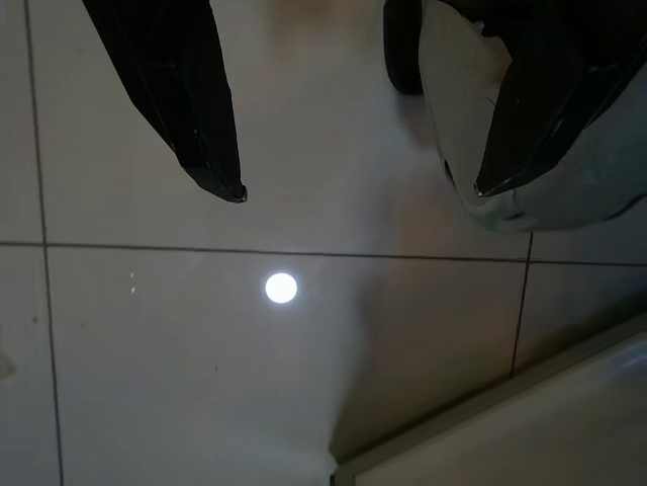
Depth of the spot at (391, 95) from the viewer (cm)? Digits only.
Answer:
48.9
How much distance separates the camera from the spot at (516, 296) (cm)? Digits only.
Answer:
53.9
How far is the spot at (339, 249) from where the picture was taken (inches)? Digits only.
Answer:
19.9
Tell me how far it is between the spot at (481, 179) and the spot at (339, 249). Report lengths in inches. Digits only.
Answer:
15.3
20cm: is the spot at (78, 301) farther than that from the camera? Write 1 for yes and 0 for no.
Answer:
1
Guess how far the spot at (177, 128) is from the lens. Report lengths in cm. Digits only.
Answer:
7.8
